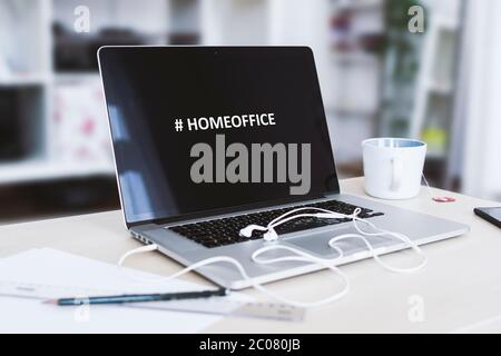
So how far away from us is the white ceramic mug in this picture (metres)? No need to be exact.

1.18 m.

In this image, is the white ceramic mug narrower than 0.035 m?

No.

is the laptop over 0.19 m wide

Yes.

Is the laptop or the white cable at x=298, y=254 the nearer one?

The white cable.

